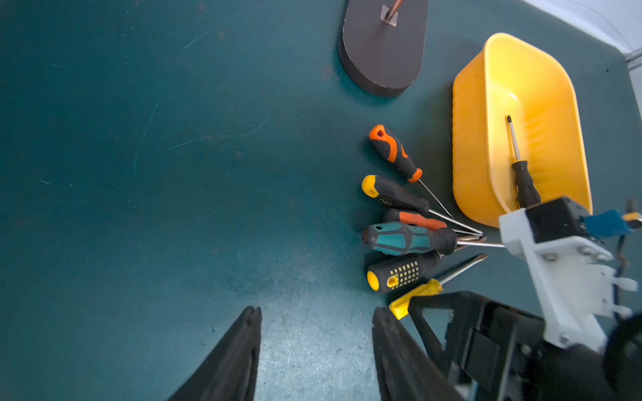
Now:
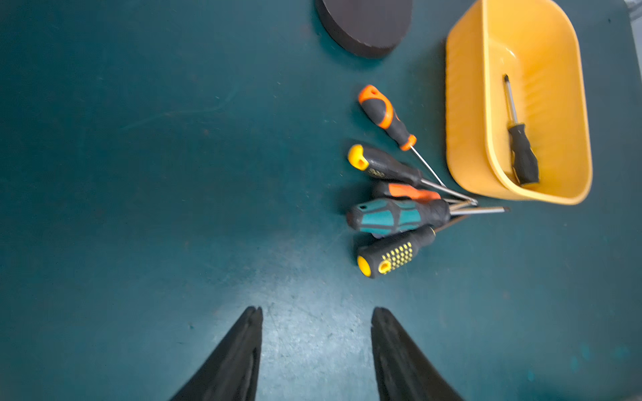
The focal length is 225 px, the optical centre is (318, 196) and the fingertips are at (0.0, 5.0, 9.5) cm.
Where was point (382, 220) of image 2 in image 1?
[395, 242]
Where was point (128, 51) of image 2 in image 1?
[181, 85]
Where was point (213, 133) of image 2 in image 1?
[245, 155]
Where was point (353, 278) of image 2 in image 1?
[363, 296]
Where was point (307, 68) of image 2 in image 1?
[328, 104]
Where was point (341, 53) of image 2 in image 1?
[358, 92]
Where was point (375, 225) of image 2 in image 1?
[388, 246]
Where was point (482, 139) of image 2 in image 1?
[486, 173]
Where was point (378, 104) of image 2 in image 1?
[384, 144]
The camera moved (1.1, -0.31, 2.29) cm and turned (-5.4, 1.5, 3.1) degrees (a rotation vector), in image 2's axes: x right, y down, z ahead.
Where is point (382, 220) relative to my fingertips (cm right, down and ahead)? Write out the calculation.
Match in image 1: (395, 242)
Lens distortion: small
Without the rotation = (395, 242) rotated by (5.4, -1.5, -3.1) degrees = (389, 216)
Parallax in x = 389 - 382 = 7 px, too small to triangulate
Estimated depth: about 20.0 cm
Right of the camera = (x - centre x) * depth / focal length = (382 - 318) * 20.0 / 225 = 5.7 cm
Down from the camera = (y - centre y) * depth / focal length = (220 - 196) * 20.0 / 225 = 2.1 cm
Offset = (right, down, depth) - fingertips = (5.7, 2.1, 20.0) - (0.0, 5.0, 9.5) = (5.7, -2.9, 10.5) cm
Between the fingers? no
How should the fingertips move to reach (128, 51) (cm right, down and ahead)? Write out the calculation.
Match in image 1: (181, 85)
Lens distortion: small
Without the rotation = (181, 85) rotated by (5.4, -1.5, -3.1) degrees = (158, 63)
Parallax in x = 158 - 128 = 30 px
Pixels from centre = 158 - 318 = -160 px
Depth = (focal length * move right - pixels from centre * move ahead) / parallax = (225 * 1.1 - (-160) * 2.29) / 30 = (247.5 - (-366.4)) / 30 = 613.9 / 30 = 20.5 cm
Right of the camera: about -17.4 cm
Down from the camera: about -12.4 cm
Offset = (right, down, depth) - fingertips = (-17.4, -12.4, 20.5) - (0.0, 5.0, 9.5) = (-17.4, -17.4, 11.0) cm
Between the fingers? no
